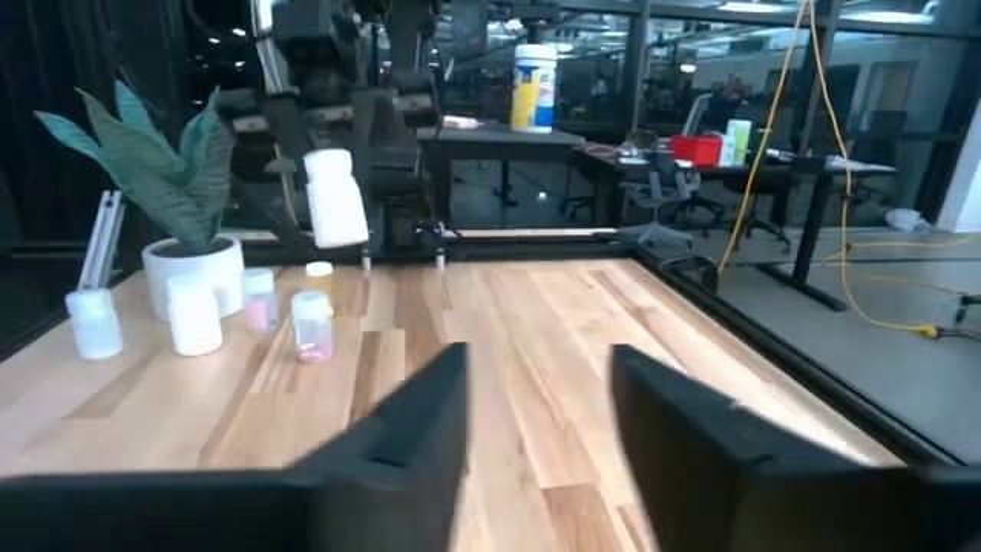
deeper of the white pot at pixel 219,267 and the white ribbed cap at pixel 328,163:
the white pot
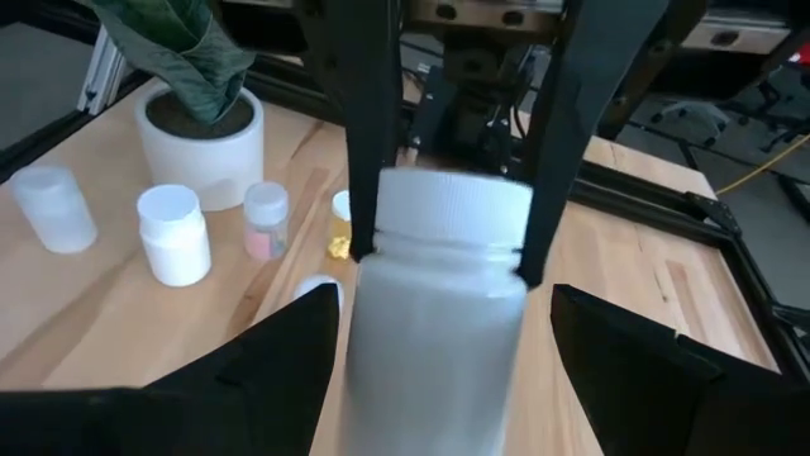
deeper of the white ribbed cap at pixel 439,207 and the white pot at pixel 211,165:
the white pot
